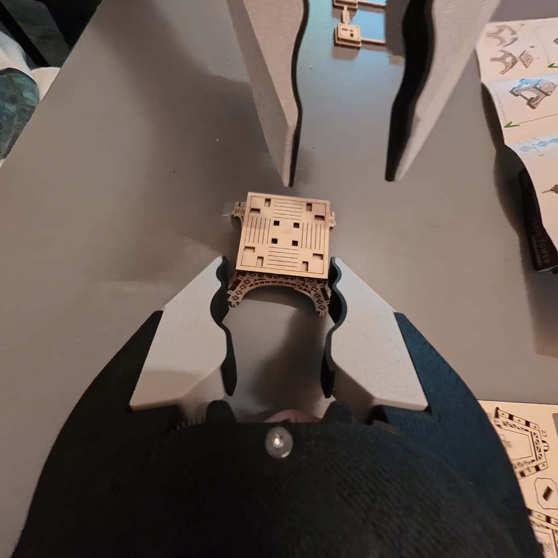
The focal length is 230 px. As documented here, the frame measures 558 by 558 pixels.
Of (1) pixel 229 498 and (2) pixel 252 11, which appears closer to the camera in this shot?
(1) pixel 229 498

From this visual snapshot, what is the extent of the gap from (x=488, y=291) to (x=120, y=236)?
25.6 centimetres

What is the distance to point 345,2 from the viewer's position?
0.240 metres

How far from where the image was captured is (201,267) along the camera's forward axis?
152mm

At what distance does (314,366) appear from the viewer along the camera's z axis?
0.464 ft

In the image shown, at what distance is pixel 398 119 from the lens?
0.086 meters

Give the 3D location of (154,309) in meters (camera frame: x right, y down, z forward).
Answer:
(-0.075, 0.019, 0.141)

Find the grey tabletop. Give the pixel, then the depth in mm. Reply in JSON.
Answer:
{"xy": [121, 211], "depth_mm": 157}

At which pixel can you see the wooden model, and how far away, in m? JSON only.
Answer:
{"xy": [284, 238], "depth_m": 0.125}

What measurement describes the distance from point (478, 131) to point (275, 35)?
240 millimetres

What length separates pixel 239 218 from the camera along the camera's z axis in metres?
0.164

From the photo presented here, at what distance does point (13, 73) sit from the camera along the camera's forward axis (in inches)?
8.00

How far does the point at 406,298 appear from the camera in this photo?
6.30 inches

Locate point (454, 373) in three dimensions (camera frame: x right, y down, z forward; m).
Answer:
(0.051, 0.027, 0.068)

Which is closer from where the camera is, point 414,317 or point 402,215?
point 414,317

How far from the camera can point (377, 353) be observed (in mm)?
74

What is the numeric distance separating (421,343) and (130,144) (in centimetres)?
21.9

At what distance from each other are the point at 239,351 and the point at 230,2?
0.143 m

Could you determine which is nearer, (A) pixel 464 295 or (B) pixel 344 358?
(B) pixel 344 358
